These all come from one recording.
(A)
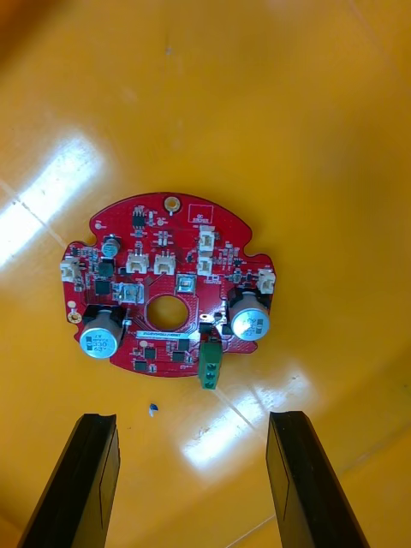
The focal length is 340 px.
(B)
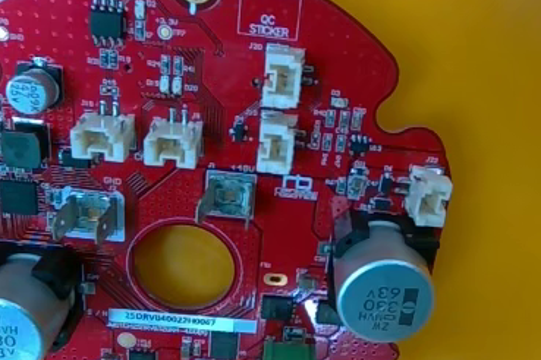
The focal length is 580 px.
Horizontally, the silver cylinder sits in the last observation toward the right.
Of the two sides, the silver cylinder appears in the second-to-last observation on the left.
